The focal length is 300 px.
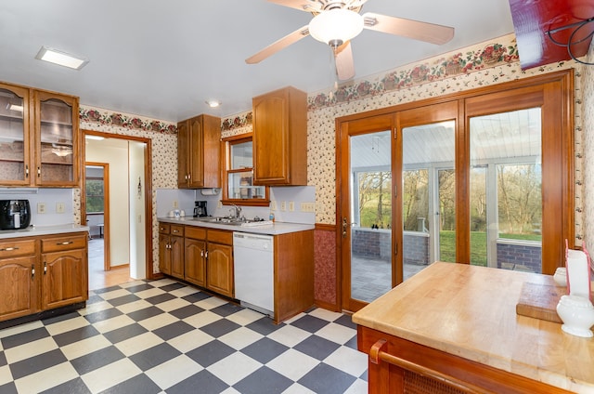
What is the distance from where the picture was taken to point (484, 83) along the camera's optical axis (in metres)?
2.24

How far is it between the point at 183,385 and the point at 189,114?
11.0ft

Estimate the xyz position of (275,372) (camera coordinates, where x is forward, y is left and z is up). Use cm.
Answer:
(204, 15, -121)

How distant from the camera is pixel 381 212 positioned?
9.36 feet

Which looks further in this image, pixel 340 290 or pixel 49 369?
pixel 340 290

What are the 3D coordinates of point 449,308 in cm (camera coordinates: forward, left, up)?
(105, -54, -40)

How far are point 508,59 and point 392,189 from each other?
128 cm

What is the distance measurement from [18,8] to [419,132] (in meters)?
2.90

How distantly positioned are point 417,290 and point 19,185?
145 inches

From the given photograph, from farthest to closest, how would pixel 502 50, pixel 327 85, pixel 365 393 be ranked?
pixel 327 85 > pixel 502 50 > pixel 365 393

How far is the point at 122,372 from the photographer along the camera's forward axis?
2.04m

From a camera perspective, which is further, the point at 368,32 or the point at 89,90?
the point at 89,90

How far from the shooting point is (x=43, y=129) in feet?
10.2

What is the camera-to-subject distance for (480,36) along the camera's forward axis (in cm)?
214

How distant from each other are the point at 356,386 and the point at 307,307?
51.6 inches

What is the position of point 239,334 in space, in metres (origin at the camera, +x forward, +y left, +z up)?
(2.60, 0.50, -1.21)

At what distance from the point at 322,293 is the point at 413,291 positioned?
6.86 feet

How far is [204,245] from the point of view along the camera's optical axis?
356 cm

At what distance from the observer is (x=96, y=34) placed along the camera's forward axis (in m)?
2.04

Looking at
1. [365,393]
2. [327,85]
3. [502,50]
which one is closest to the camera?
[365,393]

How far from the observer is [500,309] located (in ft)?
3.41

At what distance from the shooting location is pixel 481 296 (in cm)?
117
